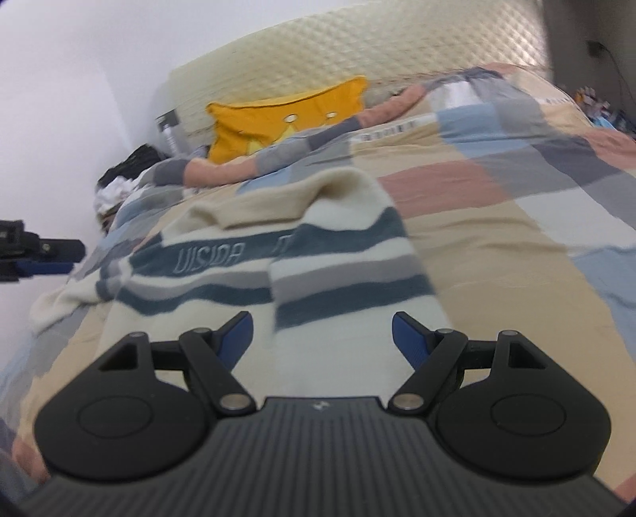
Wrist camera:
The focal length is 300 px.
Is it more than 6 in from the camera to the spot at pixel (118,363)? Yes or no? no
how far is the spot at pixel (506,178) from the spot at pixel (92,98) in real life The distance is about 74.5 in.
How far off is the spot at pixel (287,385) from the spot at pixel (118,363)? 7.2 in
